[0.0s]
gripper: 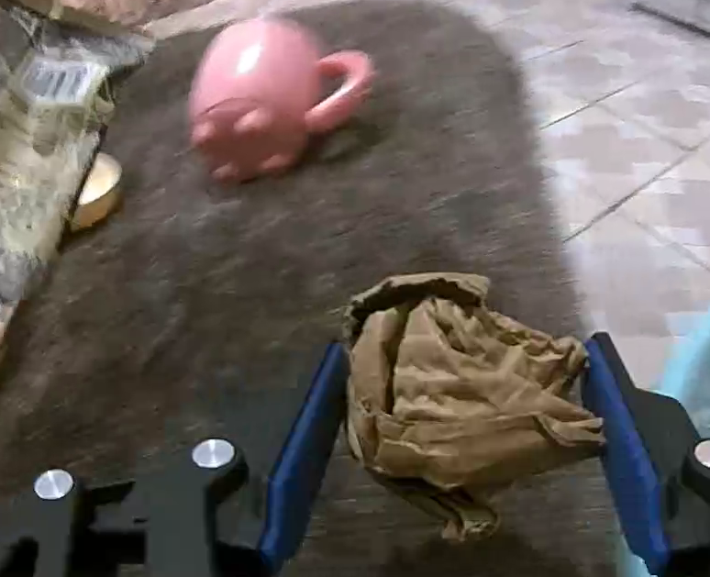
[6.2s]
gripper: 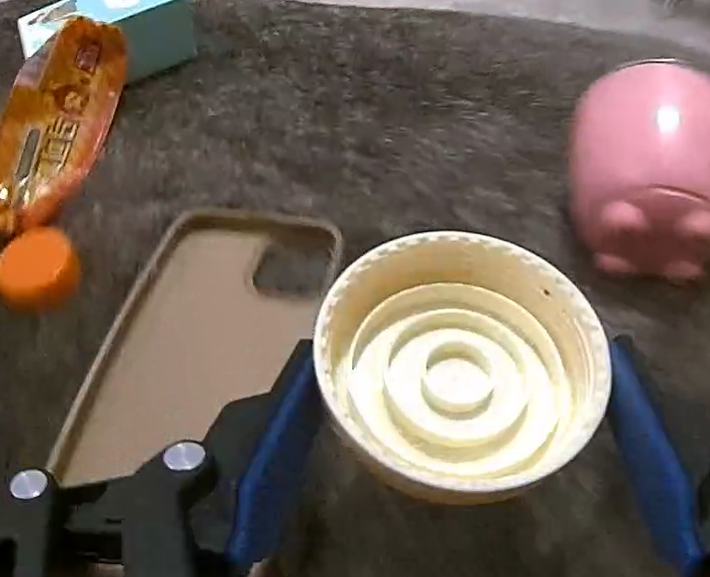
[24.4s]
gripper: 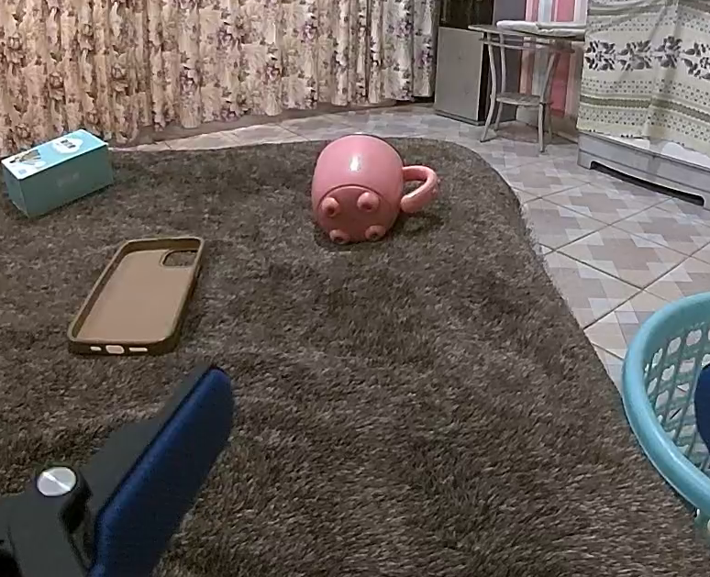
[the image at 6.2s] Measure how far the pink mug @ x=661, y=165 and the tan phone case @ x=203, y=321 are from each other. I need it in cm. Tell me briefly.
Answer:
The distance is about 17.7 cm.
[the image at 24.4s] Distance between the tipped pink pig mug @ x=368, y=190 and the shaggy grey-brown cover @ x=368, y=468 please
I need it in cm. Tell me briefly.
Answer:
Roughly 23.4 cm.
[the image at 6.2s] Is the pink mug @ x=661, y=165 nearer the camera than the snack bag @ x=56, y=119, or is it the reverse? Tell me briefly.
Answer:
Should be the pink mug.
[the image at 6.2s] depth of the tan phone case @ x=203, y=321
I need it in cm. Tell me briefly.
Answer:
The camera is 20.4 cm from the tan phone case @ x=203, y=321.
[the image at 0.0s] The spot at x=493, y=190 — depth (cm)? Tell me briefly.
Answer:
Approximately 27.0 cm.
